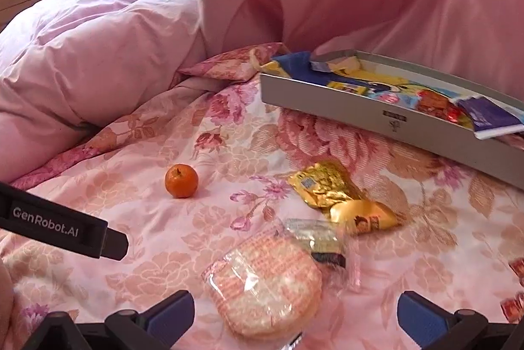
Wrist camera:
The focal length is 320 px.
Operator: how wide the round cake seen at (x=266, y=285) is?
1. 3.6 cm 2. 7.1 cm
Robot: 2. 7.1 cm
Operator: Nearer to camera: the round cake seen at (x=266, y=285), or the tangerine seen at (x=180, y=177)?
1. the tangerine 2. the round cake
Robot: 2. the round cake
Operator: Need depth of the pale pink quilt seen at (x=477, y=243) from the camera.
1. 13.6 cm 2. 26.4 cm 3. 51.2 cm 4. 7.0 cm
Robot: 2. 26.4 cm
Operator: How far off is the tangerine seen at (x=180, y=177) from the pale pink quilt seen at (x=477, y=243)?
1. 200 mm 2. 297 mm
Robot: 2. 297 mm
